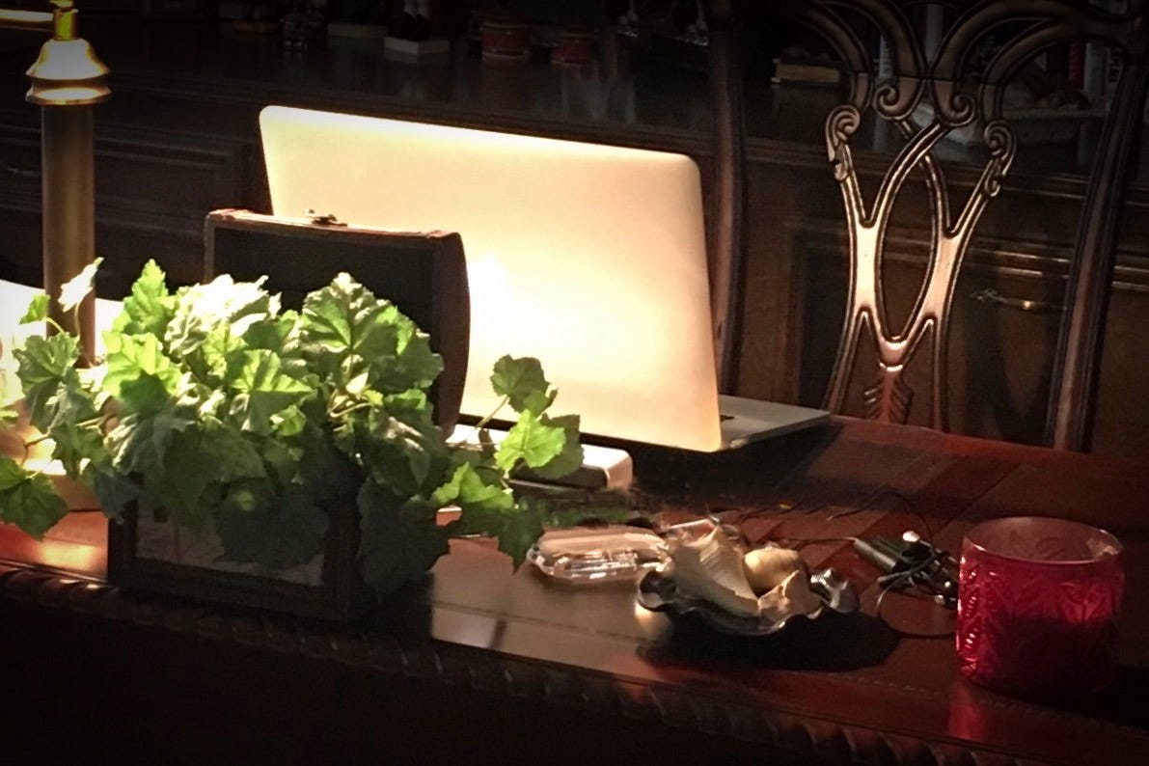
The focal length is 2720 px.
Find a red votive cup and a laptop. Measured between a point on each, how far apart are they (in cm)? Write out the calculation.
Red votive cup: at (1038, 608), depth: about 152.8 cm
Laptop: at (545, 262), depth: about 182.1 cm
Gap in the image plane: about 34.8 cm
Depth gap = 182.1 - 152.8 = 29.3 cm
Total distance = sqrt(gap in the image plane^2 + depth gap^2) = sqrt(34.8^2 + 29.3^2) = 45.5 cm
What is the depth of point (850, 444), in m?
1.996
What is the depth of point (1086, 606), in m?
1.528
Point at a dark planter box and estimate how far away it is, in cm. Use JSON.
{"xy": [236, 583], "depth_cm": 160.9}
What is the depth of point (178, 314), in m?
1.581
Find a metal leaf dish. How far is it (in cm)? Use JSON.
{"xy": [742, 625], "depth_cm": 158.1}
